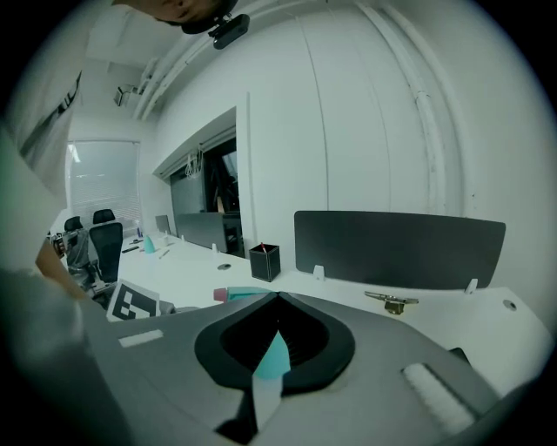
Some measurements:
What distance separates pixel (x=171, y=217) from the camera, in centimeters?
197.5 centimeters.
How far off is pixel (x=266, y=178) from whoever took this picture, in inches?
29.6 inches.
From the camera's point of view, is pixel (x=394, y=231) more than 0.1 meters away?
Yep.
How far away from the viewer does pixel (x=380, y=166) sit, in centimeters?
48.8 centimeters.
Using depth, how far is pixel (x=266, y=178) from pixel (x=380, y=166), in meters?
0.600 meters.
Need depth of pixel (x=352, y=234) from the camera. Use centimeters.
36.7 centimeters.
